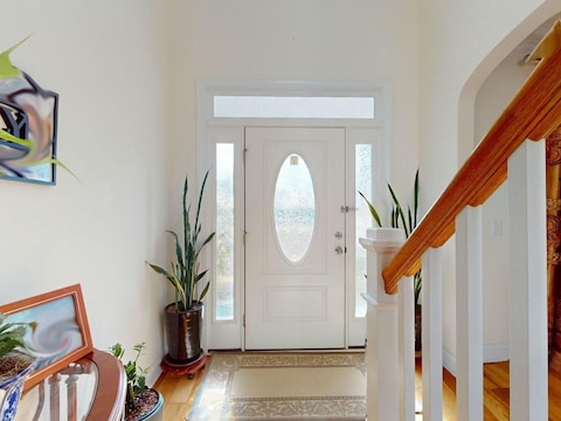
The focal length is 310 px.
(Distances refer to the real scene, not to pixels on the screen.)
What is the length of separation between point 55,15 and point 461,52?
247 cm

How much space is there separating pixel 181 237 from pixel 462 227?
95.7 inches

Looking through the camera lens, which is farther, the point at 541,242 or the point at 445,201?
the point at 445,201

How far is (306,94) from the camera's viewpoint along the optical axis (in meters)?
2.83

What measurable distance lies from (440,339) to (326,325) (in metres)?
2.13

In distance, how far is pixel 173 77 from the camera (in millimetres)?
2730

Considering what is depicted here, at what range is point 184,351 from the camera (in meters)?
2.32

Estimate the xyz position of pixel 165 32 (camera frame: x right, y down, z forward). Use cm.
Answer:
(-96, -148, 257)

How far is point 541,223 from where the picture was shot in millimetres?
519

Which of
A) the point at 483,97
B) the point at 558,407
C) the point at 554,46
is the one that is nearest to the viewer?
the point at 554,46

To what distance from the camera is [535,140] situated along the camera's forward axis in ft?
1.73

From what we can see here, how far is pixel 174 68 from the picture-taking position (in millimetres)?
2734

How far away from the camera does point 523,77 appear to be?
8.29ft

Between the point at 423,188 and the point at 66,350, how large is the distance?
2721 millimetres

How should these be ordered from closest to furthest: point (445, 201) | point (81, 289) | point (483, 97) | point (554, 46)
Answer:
point (554, 46)
point (445, 201)
point (81, 289)
point (483, 97)

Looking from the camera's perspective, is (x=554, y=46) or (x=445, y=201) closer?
(x=554, y=46)

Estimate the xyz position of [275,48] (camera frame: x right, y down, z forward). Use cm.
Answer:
(-5, -144, 277)

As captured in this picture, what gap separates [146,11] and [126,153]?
1110 mm

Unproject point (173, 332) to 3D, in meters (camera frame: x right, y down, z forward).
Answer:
(-0.81, 0.92, 2.33)

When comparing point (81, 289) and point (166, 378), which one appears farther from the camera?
point (166, 378)

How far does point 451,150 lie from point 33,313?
2622 mm

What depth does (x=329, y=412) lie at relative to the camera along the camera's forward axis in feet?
6.42

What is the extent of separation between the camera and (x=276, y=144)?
282 centimetres
